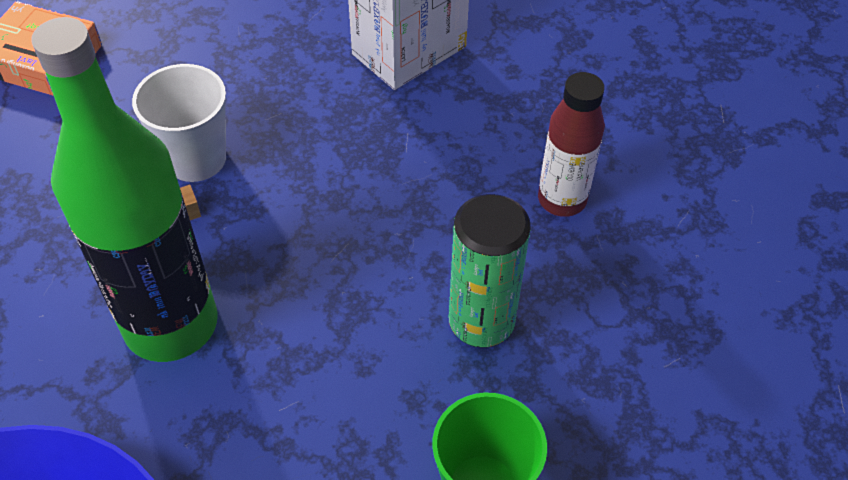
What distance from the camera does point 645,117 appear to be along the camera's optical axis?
91.6 centimetres

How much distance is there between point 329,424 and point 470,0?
0.488 metres

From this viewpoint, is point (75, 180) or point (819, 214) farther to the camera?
point (819, 214)

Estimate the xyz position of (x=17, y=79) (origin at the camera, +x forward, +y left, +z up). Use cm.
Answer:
(92.4, 38.3, 15.1)

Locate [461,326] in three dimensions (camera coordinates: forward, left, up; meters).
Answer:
(0.753, -0.029, -0.066)

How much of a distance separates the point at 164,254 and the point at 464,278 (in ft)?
0.683

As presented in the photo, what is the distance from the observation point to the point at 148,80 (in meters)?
0.830

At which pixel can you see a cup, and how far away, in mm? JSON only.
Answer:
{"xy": [184, 107], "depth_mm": 868}

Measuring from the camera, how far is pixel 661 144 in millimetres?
897

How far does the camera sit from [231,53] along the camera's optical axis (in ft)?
3.152

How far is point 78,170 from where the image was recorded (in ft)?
1.951

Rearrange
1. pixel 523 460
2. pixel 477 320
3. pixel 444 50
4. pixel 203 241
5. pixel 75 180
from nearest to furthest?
pixel 75 180, pixel 523 460, pixel 477 320, pixel 203 241, pixel 444 50

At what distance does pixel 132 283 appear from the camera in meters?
0.671

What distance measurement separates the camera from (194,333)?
749mm

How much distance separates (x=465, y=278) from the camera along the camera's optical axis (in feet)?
2.293

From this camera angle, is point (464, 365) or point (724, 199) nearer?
point (464, 365)

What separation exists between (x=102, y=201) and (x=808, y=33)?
0.721 metres

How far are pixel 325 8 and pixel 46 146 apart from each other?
0.306 m
